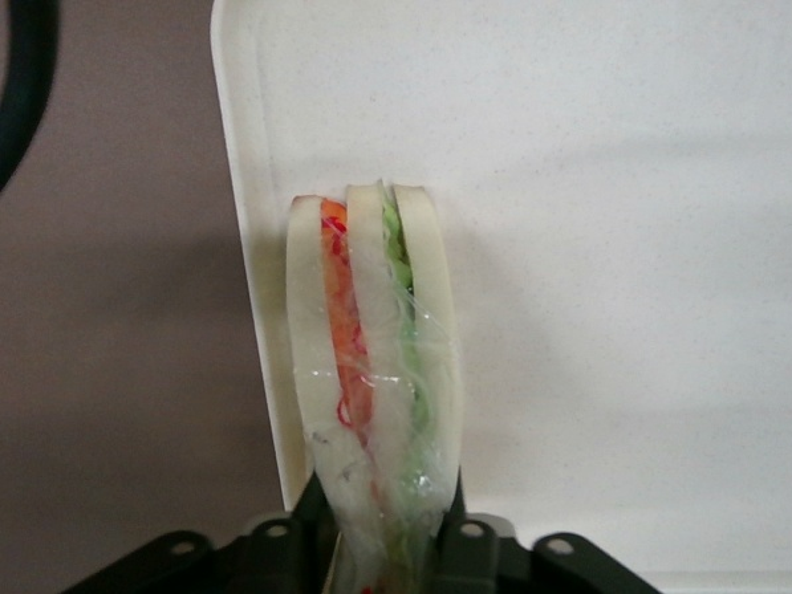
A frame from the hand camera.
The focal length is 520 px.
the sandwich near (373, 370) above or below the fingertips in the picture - Above.
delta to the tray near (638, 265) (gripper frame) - 8.9 centimeters right, 6.9 centimeters up, 3.4 centimeters forward.
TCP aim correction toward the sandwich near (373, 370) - 0.3 centimeters left, 4.4 centimeters up.
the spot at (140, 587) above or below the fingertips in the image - Below.
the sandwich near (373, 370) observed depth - 13.8 centimeters.
